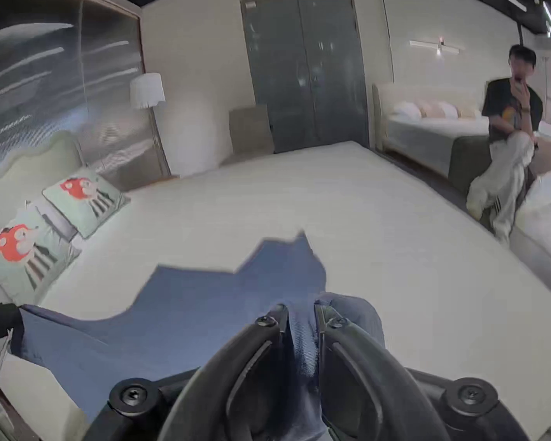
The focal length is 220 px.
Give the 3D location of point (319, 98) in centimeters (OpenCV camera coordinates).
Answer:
(52.0, -154.3, 246.5)

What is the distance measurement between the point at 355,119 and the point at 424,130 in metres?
1.16

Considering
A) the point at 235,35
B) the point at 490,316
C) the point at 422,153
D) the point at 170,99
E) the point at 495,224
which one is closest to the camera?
the point at 490,316

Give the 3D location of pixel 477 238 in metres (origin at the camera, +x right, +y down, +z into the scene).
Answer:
(0.466, 0.048, 0.366)

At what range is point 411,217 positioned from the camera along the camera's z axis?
1.632 feet

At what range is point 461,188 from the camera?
1235mm

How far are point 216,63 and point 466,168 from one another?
282.4 centimetres

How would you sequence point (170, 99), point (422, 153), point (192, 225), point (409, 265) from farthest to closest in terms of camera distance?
point (170, 99) > point (422, 153) > point (192, 225) > point (409, 265)

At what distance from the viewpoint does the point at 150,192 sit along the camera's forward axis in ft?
3.95

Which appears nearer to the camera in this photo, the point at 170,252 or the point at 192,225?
the point at 170,252

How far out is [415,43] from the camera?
1.95 metres

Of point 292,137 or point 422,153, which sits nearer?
point 422,153

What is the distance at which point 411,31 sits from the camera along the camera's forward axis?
73.10 inches

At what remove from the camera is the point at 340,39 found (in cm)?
205.8

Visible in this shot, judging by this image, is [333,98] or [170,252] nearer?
[170,252]

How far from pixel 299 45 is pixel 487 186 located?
8.284ft

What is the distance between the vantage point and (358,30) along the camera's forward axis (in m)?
1.97

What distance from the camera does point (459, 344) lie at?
211 millimetres

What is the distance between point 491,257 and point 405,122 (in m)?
2.20

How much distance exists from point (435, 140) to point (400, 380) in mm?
2079

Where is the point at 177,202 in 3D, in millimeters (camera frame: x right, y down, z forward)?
(-446, -80, 949)

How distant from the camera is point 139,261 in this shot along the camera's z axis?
0.59 metres

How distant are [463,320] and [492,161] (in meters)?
1.34
